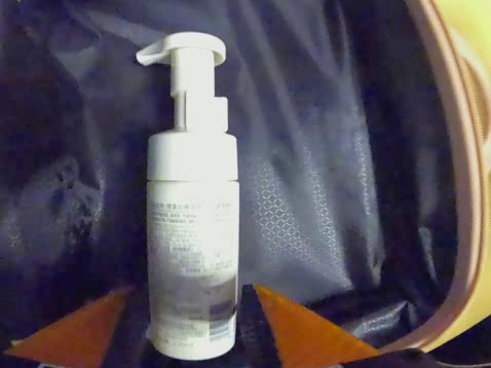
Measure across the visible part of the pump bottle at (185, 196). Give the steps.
True span: about 3.8 cm
Opposite edges: (147, 198), (239, 194)
Span in the image = sqrt((239 - 147)^2 + (198 - 194)^2) = 92 px
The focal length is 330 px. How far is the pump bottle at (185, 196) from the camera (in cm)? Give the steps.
Depth = focal length * true span / span in the image = 330 * 3.8 / 92 = 13.6 cm
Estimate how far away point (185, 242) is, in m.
0.123
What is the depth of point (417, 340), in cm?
13.2
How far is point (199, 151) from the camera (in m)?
0.128
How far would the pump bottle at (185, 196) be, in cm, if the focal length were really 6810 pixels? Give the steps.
Depth = focal length * true span / span in the image = 6810 * 3.8 / 92 = 281.3 cm
